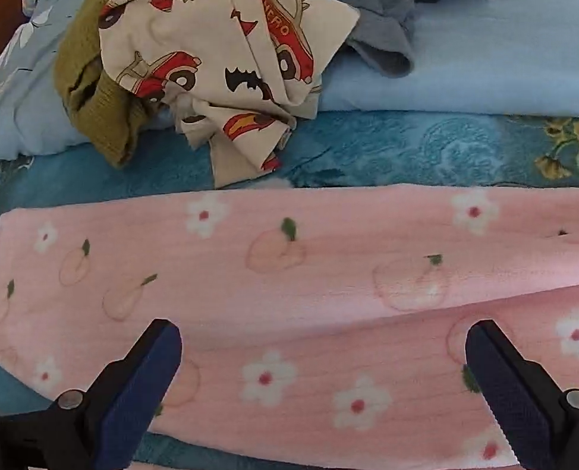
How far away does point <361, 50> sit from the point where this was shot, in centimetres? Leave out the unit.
23.6
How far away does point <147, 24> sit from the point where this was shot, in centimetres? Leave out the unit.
25.0
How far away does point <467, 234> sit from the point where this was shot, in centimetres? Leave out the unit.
21.8
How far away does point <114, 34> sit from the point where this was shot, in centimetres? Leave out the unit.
26.3
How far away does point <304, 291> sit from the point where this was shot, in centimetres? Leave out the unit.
20.5
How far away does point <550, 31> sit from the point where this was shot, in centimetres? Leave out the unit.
25.1
